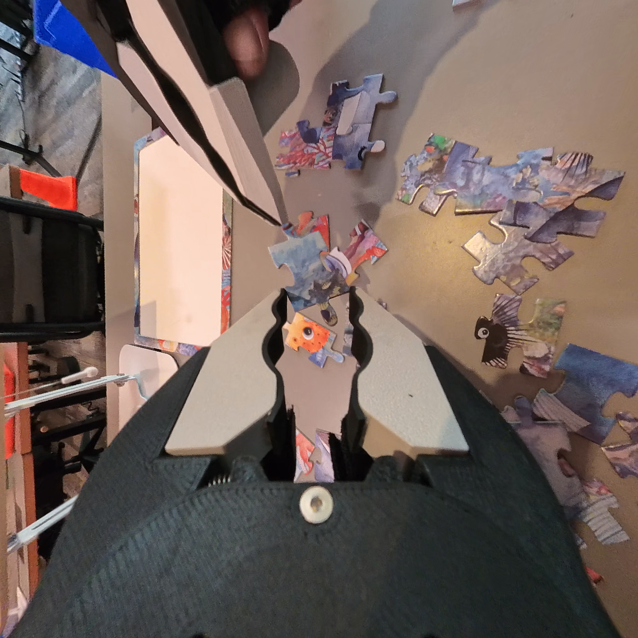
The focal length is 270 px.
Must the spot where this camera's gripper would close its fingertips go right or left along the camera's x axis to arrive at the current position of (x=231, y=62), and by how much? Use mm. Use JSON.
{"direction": "left", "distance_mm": 34}

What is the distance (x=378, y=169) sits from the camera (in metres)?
0.208

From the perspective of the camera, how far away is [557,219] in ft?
0.503

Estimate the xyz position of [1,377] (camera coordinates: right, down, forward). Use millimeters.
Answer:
(-292, 54, 246)

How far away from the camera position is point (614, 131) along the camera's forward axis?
0.463 feet

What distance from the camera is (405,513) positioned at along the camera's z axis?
4.8 centimetres

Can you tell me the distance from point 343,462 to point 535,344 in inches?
6.63

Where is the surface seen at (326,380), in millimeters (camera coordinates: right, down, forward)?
(7, 55, 238)

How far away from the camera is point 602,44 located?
0.142m

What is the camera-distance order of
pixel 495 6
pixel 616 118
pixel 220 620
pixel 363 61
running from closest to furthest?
pixel 220 620
pixel 616 118
pixel 495 6
pixel 363 61

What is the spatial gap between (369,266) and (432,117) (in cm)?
11.0

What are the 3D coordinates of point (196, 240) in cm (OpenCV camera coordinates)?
(-14.9, -9.6, 32.7)

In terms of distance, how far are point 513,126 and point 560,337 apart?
0.427ft

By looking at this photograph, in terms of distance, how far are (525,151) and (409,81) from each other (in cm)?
9.8

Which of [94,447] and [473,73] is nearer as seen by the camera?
[473,73]

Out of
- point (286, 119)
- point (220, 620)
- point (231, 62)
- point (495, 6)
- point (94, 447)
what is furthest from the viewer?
point (94, 447)

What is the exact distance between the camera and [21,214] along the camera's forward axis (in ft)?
3.204

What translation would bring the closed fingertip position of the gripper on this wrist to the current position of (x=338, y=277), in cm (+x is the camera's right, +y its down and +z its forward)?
(1.1, -0.8, 0.3)

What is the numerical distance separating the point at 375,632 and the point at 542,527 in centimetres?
3.6

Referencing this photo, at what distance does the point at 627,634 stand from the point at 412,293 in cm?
21.8

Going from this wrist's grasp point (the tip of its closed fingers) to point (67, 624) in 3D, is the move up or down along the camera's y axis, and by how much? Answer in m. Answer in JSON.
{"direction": "down", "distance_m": 0.058}

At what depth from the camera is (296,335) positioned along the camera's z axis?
0.831 feet

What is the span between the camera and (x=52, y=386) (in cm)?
250.0

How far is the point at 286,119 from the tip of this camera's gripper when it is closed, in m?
0.202

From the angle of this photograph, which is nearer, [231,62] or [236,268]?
[231,62]

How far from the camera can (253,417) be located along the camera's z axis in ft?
0.226

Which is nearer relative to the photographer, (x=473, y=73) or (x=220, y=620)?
(x=220, y=620)
